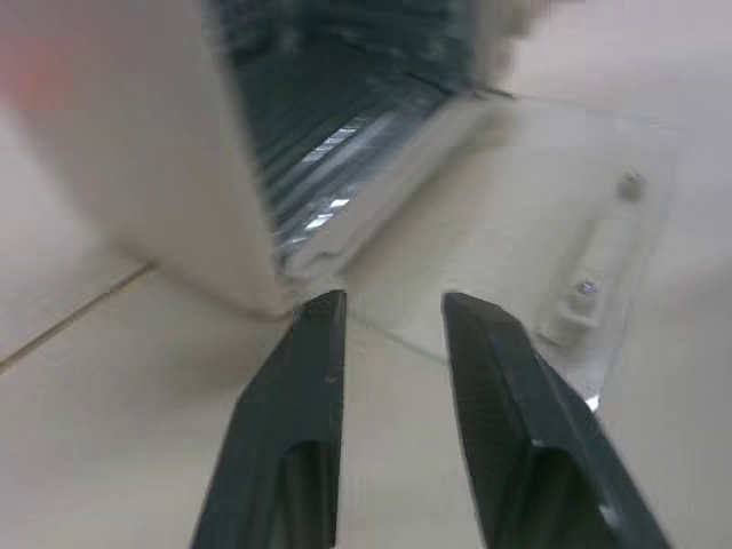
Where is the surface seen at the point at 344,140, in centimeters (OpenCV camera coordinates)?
(-1.4, -8.7, 29.0)

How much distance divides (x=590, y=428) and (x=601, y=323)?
0.174 metres

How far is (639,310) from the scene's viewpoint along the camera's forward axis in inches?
8.50

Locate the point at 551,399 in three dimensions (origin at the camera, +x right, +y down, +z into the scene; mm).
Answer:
(26, 17, 63)

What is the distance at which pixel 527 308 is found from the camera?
0.224 metres

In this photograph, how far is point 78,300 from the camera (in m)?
0.267

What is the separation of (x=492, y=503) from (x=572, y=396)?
0.020 meters

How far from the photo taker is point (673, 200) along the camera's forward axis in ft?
0.864

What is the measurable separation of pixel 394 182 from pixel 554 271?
0.099 meters

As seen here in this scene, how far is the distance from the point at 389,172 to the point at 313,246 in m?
0.068

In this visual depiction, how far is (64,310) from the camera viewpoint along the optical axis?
26.4 cm

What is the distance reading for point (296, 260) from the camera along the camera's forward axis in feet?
0.723

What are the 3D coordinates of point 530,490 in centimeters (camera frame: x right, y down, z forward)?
(2.2, 2.9, 6.0)

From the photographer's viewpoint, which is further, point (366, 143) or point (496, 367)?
point (366, 143)

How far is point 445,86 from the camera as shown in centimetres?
33.4

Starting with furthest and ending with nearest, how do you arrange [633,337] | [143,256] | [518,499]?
[143,256]
[633,337]
[518,499]

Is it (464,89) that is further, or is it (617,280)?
(464,89)

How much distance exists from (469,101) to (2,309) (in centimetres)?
33.4

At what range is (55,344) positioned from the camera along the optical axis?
0.809 feet

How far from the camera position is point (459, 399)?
0.267 ft

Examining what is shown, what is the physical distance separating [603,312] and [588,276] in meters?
0.024

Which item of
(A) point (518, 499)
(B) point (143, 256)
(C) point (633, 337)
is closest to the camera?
(A) point (518, 499)
